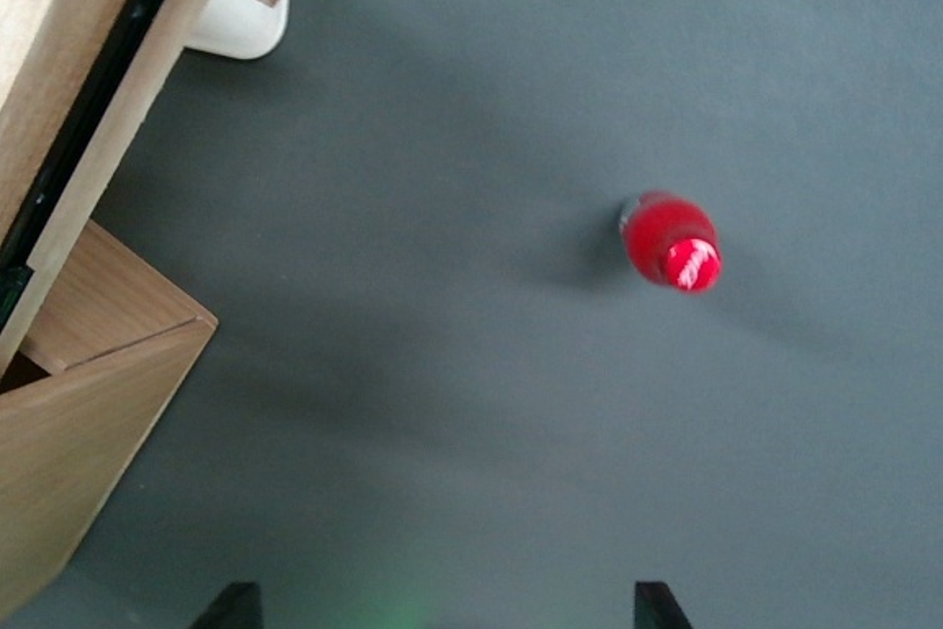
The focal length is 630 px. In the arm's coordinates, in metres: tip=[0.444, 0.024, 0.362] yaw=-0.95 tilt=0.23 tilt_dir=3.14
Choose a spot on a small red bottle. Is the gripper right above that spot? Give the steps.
Small red bottle: pixel (673, 249)
Where the gripper would land: (533, 296)
Offset right in the image ~ 0.080 m
Offset up in the image ~ 0.060 m
Image right, in the arm's axes = (cos(yaw), sin(yaw)) = (cos(-0.95), sin(-0.95)) = (0.582, -0.813)
Image up, in the arm's axes = (-sin(yaw), cos(yaw)) = (0.813, 0.582)
Move = offset right * image right + offset up * image up = 0.080 * (0.582, -0.813) + 0.060 * (0.813, 0.582) = (0.095, -0.030) m
New position = tip + move = (0.444, 0.024) + (0.095, -0.030) = (0.539, -0.006) m
Length of the move = sqrt(0.095**2 + (-0.030)**2) = 0.100 m
Lined up (within 0.02 m)? 0.100 >= 0.02, so no
